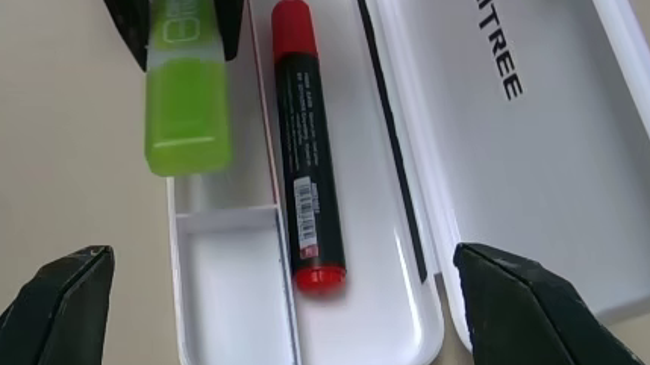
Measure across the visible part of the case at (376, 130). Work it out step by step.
True size ≈ 15.1 cm
Edges: (168, 191), (648, 52)
Size in the image = √((648 − 168)² + (191 − 52)²) = 500 px
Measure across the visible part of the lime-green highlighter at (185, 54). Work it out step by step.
True size ≈ 2.4 cm
Edges: (149, 54), (223, 54)
Size in the image = 223 − 149 = 74 px
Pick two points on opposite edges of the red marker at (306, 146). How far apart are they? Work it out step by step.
True size ≈ 1.7 cm
Edges: (282, 149), (329, 144)
Size in the image = √((329 − 282)² + (149 − 144)²) = 47 px
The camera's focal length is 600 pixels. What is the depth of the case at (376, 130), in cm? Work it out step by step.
Distance = focal length × true size ÷ size in the image = 600 × 15.1 ÷ 500 = 18.1 cm
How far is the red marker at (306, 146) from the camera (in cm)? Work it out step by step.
Distance = focal length × true size ÷ size in the image = 600 × 1.7 ÷ 47 = 21.7 cm
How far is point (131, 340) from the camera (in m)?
0.20
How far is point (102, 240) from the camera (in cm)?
22.0
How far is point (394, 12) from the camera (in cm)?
23.8
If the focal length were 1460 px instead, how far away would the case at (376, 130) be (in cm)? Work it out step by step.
Distance = focal length × true size ÷ size in the image = 1460 × 15.1 ÷ 500 = 44.1 cm
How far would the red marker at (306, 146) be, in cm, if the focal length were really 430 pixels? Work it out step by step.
Distance = focal length × true size ÷ size in the image = 430 × 1.7 ÷ 47 = 15.6 cm
